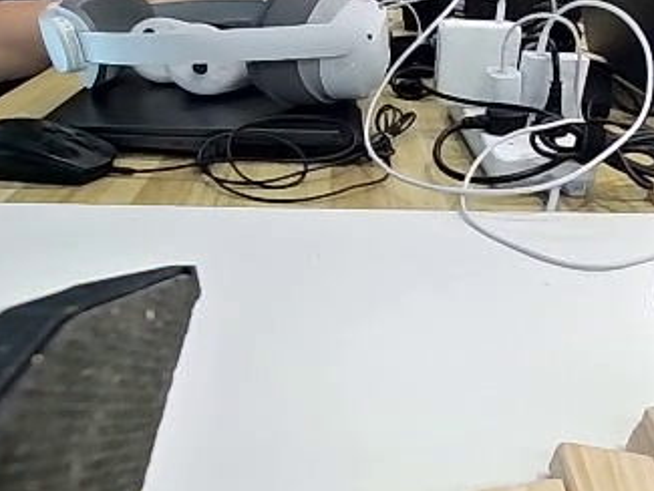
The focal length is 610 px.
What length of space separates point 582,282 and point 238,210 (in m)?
0.225

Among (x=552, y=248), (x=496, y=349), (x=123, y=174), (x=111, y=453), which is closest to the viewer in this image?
(x=111, y=453)

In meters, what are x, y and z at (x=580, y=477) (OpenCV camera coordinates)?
(0.089, 0.082, 0.200)

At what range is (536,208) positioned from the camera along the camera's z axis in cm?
44.7

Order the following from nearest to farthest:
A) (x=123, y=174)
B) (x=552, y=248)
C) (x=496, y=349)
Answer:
(x=496, y=349)
(x=552, y=248)
(x=123, y=174)

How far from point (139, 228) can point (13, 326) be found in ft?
1.106

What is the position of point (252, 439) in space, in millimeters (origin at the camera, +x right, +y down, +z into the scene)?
(-29, 77, 247)

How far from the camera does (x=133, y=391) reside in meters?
0.081

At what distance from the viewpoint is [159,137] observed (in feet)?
1.662

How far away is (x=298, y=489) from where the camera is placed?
0.225 metres

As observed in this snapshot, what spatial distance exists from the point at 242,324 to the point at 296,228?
102 millimetres

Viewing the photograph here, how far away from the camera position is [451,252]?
373 millimetres

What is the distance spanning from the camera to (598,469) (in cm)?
20.1

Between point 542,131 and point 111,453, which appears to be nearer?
point 111,453

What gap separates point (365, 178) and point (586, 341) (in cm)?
23.9

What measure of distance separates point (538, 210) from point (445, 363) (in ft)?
0.682

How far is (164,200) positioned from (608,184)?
35.6cm

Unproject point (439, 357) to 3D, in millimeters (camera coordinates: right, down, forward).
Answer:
(54, 54, 287)

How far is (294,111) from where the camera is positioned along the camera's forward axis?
544 mm

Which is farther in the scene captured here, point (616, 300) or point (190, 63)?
point (190, 63)

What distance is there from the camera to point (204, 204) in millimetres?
443

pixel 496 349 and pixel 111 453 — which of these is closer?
pixel 111 453

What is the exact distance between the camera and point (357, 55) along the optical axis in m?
0.511
